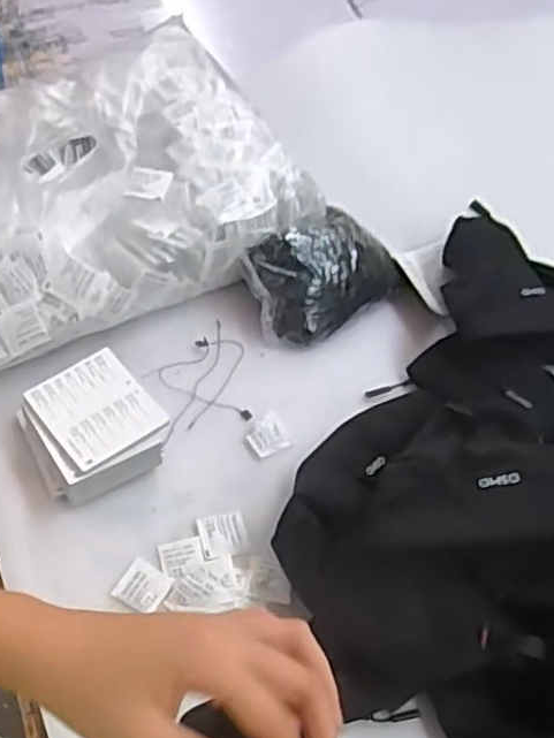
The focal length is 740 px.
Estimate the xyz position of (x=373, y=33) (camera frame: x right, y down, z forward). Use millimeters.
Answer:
(105, -391, 1082)

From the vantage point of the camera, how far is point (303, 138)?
1149 mm

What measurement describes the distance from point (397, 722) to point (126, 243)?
0.49 meters

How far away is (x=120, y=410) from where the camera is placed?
652mm

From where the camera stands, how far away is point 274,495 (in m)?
0.68

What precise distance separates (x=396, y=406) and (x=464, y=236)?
0.770 ft

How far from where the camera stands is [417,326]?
2.670ft

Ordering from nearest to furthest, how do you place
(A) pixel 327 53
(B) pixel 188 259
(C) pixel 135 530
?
(C) pixel 135 530 → (B) pixel 188 259 → (A) pixel 327 53

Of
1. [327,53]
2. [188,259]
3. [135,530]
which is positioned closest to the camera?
[135,530]

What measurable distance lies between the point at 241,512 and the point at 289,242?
265 mm

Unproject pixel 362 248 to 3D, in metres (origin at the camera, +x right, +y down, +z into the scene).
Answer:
(0.077, -0.108, 0.808)

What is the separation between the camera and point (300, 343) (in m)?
0.78

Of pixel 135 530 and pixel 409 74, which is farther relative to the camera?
pixel 409 74

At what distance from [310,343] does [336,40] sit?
1.560 feet

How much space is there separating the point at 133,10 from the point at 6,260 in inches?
22.82

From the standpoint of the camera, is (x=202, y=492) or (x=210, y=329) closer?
(x=202, y=492)

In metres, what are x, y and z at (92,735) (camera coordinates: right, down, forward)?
(-0.071, 0.144, 0.265)

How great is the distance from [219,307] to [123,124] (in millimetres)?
206

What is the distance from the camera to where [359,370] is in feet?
2.53

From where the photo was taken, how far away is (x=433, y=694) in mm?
563

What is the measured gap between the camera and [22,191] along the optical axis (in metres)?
0.73

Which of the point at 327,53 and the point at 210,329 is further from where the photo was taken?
the point at 327,53

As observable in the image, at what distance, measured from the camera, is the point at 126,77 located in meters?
0.86
